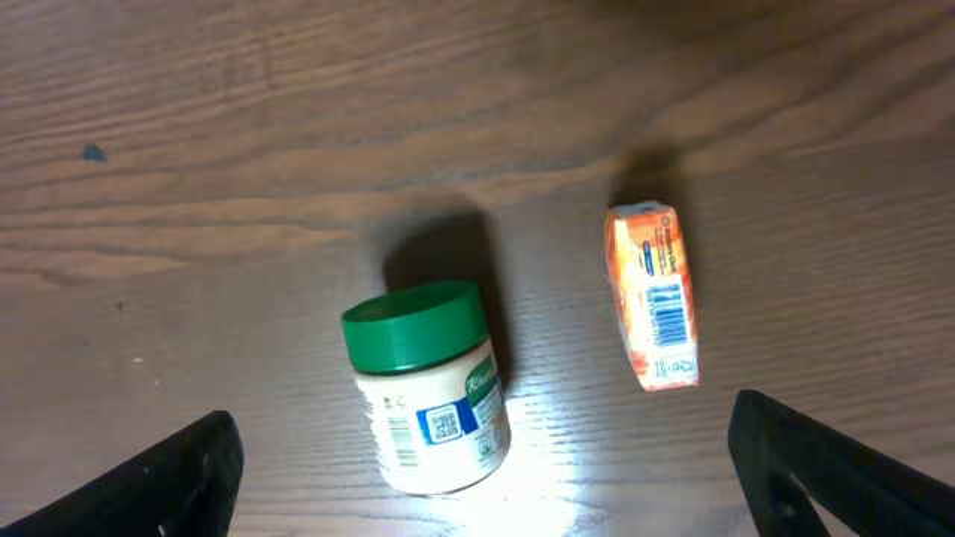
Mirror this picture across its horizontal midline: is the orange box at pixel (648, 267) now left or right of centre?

Right.

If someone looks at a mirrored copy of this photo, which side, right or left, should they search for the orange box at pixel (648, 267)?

Left.

